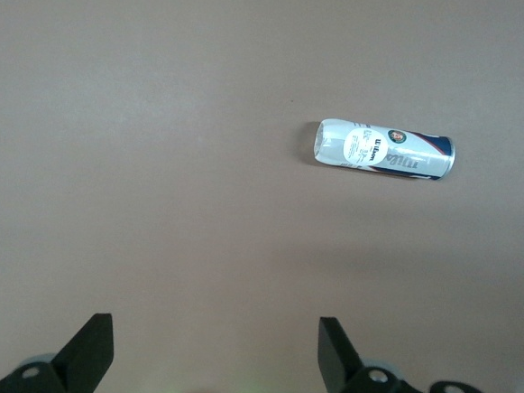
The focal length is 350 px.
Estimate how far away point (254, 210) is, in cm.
64.9
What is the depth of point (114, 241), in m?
0.667
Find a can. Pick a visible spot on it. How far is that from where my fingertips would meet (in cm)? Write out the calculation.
Where the fingertips would meet: at (216, 336), depth ≈ 16.4 cm
Can: at (346, 144), depth ≈ 55.3 cm
Ahead = object depth − fingertip depth = 55.3 − 16.4 = 38.9 cm
Right of the fingertips ≈ 18.2 cm
Down from the fingertips ≈ -15.8 cm
Distance = √(ahead² + right² + down²) = √(38.9² + 18.2² + (-15.8)²) = 45.8 cm
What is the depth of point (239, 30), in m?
0.601
